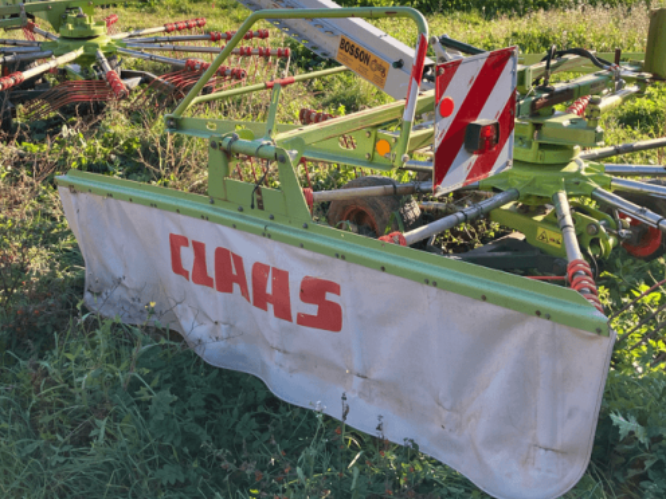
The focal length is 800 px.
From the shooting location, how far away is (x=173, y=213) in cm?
353

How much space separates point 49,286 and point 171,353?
1.03 meters

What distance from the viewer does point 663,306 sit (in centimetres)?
357

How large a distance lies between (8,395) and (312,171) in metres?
2.87

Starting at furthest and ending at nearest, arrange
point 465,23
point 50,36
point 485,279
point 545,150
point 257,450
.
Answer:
point 465,23 > point 50,36 > point 545,150 > point 257,450 > point 485,279

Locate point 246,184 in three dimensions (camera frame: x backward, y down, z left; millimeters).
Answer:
(-3347, -276, 368)

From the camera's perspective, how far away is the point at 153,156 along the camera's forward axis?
19.9 feet

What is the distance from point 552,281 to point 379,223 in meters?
0.96

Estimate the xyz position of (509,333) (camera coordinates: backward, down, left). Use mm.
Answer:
(-2702, 272, -574)

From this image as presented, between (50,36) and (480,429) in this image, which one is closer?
(480,429)

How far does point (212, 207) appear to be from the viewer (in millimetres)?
3454

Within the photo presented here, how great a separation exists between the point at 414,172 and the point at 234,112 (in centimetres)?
240

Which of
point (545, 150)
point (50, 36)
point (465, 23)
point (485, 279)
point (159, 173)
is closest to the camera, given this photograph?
point (485, 279)

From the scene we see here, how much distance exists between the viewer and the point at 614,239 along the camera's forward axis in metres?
4.20

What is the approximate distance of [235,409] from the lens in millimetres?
3400

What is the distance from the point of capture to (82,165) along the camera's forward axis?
227 inches

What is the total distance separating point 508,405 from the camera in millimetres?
2761

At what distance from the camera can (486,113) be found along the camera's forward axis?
11.0 ft

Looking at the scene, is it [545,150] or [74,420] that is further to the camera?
[545,150]

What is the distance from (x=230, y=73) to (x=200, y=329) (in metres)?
3.96

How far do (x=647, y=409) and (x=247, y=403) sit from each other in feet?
5.24

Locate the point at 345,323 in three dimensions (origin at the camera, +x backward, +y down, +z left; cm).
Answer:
(-313, 29, -5)

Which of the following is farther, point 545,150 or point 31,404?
point 545,150
